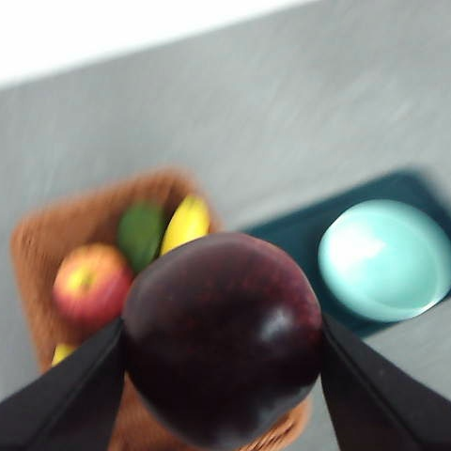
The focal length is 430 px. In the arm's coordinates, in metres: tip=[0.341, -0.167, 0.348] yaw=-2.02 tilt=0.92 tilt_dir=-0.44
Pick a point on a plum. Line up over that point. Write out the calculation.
Plum: pixel (221, 352)
Going straight down, the gripper lands at: (227, 328)
Gap right in the picture ≈ -0.001 m
Gap up in the picture ≈ -0.015 m
Picture right, in the arm's axes = (cos(yaw), sin(yaw)) = (cos(-2.02), sin(-2.02)) = (-0.434, -0.901)
Picture up, in the arm's axes = (-sin(yaw), cos(yaw)) = (0.901, -0.434)
Move = gap right × picture right + gap up × picture up = -0.001 × (-0.434, -0.901) + (-0.015) × (0.901, -0.434) = (-0.013, 0.007) m
Target = tip + move = (0.341, -0.167) + (-0.013, 0.007) = (0.328, -0.160) m
Distance to move = √((-0.013)² + 0.007²) = 0.015 m
Lined up before moving (within 0.02 m)? 0.015 < 0.02, so yes
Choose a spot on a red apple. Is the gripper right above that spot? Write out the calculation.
Red apple: pixel (91, 282)
Going straight down, the gripper lands at: (227, 328)
Gap right in the picture ≈ -0.123 m
Gap up in the picture ≈ 0.123 m
Picture right, in the arm's axes = (cos(yaw), sin(yaw)) = (cos(-2.02), sin(-2.02)) = (-0.434, -0.901)
Picture up, in the arm's axes = (-sin(yaw), cos(yaw)) = (0.901, -0.434)
Move = gap right × picture right + gap up × picture up = -0.123 × (-0.434, -0.901) + 0.123 × (0.901, -0.434) = (0.164, 0.057) m
Target = tip + move = (0.341, -0.167) + (0.164, 0.057) = (0.505, -0.110) m
Distance to move = √(0.164² + 0.057²) = 0.174 m
Lined up (within 0.02 m)? 0.174 ≥ 0.02, so no
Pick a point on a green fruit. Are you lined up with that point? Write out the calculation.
Green fruit: pixel (143, 236)
Going straight down, the gripper lands at: (227, 328)
Gap right in the picture ≈ -0.084 m
Gap up in the picture ≈ 0.176 m
Picture right, in the arm's axes = (cos(yaw), sin(yaw)) = (cos(-2.02), sin(-2.02)) = (-0.434, -0.901)
Picture up, in the arm's axes = (-sin(yaw), cos(yaw)) = (0.901, -0.434)
Move = gap right × picture right + gap up × picture up = -0.084 × (-0.434, -0.901) + 0.176 × (0.901, -0.434) = (0.195, -0.001) m
Target = tip + move = (0.341, -0.167) + (0.195, -0.001) = (0.536, -0.168) m
Distance to move = √(0.195² + (-0.001)²) = 0.195 m
Lined up (within 0.02 m)? 0.195 ≥ 0.02, so no
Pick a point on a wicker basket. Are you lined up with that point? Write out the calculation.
Wicker basket: pixel (39, 253)
Going straight down, the gripper lands at: (227, 328)
Gap right in the picture ≈ -0.189 m
Gap up in the picture ≈ 0.166 m
Picture right, in the arm's axes = (cos(yaw), sin(yaw)) = (cos(-2.02), sin(-2.02)) = (-0.434, -0.901)
Picture up, in the arm's axes = (-sin(yaw), cos(yaw)) = (0.901, -0.434)
Move = gap right × picture right + gap up × picture up = -0.189 × (-0.434, -0.901) + 0.166 × (0.901, -0.434) = (0.232, 0.098) m
Target = tip + move = (0.341, -0.167) + (0.232, 0.098) = (0.573, -0.069) m
Distance to move = √(0.232² + 0.098²) = 0.252 m
Lined up (within 0.02 m)? 0.252 ≥ 0.02, so no
